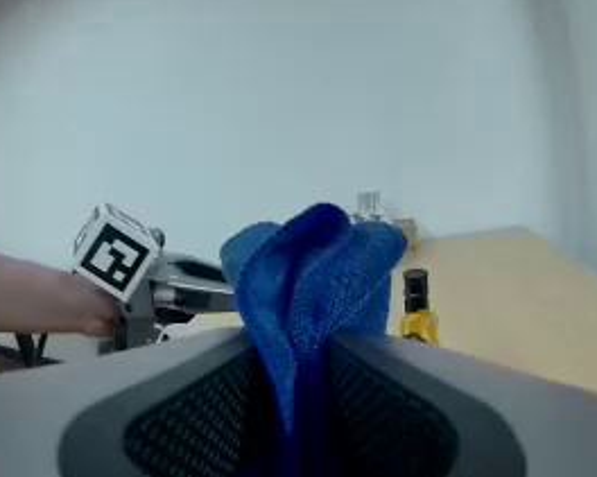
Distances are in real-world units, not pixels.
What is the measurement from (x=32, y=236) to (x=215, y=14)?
1.560 meters

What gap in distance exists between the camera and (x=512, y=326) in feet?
1.972

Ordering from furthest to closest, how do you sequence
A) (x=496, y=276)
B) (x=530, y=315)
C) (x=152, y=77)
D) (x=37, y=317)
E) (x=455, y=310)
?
(x=152, y=77) > (x=496, y=276) > (x=455, y=310) > (x=530, y=315) > (x=37, y=317)

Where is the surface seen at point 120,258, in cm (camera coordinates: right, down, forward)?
(-17.1, 2.5, 31.6)

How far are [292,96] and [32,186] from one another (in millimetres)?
1506

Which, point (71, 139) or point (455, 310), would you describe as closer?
point (455, 310)

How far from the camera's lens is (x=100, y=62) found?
51.54 inches

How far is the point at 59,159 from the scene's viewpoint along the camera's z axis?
148.9 centimetres

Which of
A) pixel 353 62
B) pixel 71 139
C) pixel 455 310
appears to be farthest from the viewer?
pixel 71 139

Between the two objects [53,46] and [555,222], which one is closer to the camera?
[555,222]

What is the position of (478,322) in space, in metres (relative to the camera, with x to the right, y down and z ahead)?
(0.353, 0.177, 0.646)

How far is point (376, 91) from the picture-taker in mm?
1131

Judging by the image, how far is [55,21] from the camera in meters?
1.302

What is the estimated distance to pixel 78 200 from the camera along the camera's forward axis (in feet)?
4.991

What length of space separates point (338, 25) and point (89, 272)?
3.873 feet

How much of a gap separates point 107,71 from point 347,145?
1147mm

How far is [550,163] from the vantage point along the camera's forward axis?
3.533 ft

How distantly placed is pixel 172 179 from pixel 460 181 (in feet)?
3.755

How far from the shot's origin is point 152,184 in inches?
55.46

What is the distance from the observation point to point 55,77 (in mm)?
1382

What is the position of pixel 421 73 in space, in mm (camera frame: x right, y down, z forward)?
(449, -576, 1082)

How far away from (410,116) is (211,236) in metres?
0.921

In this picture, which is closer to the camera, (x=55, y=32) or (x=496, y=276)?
(x=496, y=276)
